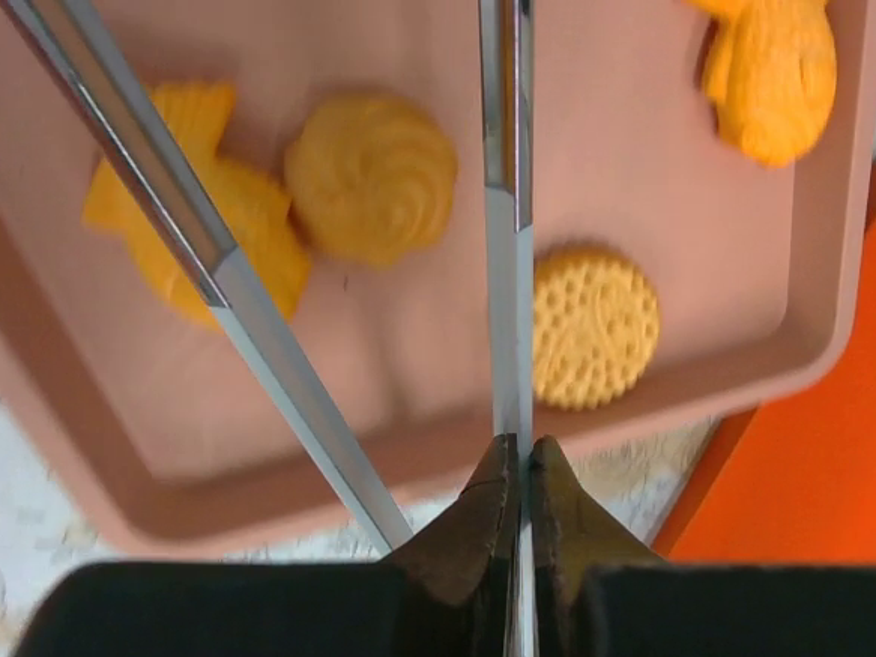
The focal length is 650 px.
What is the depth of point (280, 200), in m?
0.148
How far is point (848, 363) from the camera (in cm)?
26.9
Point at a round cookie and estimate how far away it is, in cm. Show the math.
Location: (597, 316)
Endpoints: (596, 248), (596, 406)
Size in pixels = 406 - 248 = 158 px
True size ≈ 4.8 cm
Depth = focal length · true size / size in pixels = 650 · 4.8 / 158 = 19.7 cm
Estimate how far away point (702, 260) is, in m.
0.203
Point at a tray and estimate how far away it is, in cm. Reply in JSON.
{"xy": [146, 414], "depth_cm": 16.9}
